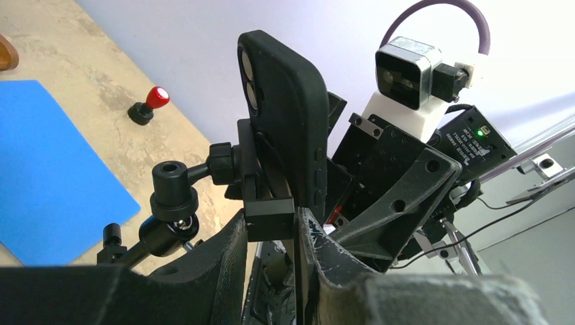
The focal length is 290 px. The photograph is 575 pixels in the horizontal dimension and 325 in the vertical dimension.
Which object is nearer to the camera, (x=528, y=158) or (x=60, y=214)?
(x=60, y=214)

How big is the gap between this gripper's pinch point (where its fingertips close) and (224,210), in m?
0.494

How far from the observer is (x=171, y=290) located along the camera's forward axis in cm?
4.2

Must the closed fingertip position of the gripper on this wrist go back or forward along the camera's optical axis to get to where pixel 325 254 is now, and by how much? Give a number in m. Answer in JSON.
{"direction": "back", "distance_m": 0.059}

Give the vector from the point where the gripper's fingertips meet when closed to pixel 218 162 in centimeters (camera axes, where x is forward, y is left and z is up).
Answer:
(1.9, 3.4, 2.7)

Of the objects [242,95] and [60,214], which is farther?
[242,95]

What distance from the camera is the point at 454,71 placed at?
0.630 ft

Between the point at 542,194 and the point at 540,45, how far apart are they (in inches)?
12.86

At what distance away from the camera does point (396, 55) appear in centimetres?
20.2

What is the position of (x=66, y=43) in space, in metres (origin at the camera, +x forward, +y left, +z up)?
(0.508, 0.397, 0.215)

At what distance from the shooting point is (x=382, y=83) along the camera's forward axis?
230 millimetres

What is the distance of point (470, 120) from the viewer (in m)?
0.245

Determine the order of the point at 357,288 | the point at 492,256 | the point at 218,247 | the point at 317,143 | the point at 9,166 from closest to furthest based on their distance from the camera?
the point at 357,288, the point at 218,247, the point at 317,143, the point at 9,166, the point at 492,256

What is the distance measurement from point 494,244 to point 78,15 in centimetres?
357.0

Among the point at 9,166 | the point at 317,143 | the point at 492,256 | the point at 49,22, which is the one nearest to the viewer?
the point at 317,143

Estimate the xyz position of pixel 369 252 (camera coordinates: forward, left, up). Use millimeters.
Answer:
(190, -51, -57)

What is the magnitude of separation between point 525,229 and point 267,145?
3551 mm

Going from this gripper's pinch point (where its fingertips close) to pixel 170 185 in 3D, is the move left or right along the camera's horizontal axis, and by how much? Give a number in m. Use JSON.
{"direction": "left", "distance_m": 0.059}

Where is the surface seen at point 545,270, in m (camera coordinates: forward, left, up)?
(2.475, -2.177, -0.903)

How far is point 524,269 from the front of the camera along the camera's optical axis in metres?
2.580

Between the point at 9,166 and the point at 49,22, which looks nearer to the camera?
the point at 9,166

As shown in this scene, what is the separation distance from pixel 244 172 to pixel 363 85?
0.614 meters

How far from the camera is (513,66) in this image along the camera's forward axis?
65.6 centimetres

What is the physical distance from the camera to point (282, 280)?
0.567 m

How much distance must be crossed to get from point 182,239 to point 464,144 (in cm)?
23.3

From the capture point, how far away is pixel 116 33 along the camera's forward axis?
26.51 inches

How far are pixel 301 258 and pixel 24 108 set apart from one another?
0.434 m
